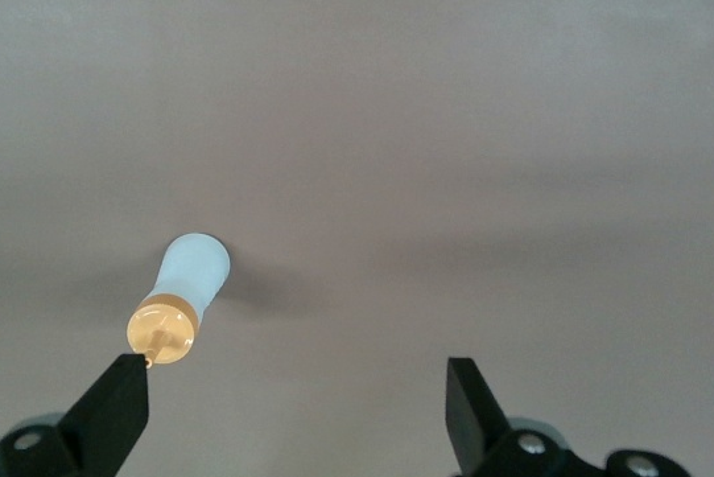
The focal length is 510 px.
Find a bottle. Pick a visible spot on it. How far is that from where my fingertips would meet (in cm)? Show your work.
Where the fingertips would meet: at (300, 368), depth ≈ 16.4 cm
Bottle: at (162, 330), depth ≈ 40.1 cm
Ahead = object depth − fingertip depth = 40.1 − 16.4 = 23.7 cm
Right of the fingertips ≈ -12.5 cm
Down from the fingertips ≈ 5.8 cm
Straight-line distance = √(ahead² + right² + down²) = √(23.7² + (-12.5)² + 5.8²) = 27.4 cm
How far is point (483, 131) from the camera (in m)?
0.539
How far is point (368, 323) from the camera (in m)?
0.582
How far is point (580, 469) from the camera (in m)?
0.103
